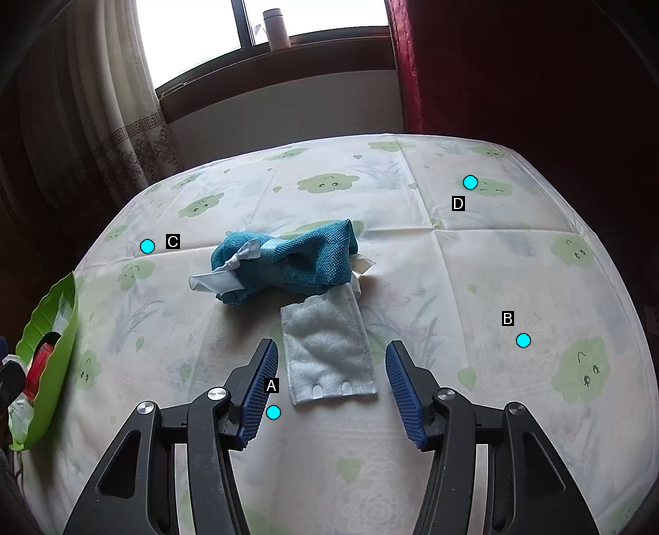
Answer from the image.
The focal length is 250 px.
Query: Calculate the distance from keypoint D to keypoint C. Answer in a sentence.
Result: distance from keypoint D to keypoint C is roughly 0.387 m
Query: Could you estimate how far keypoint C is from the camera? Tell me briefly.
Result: The depth of keypoint C is 0.252 m.
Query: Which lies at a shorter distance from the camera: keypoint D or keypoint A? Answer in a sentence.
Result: In the comparison between keypoint D and keypoint A, the closer to the camera is keypoint A.
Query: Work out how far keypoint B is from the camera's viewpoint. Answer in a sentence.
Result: By my estimate, keypoint B is 0.120 m from the camera.
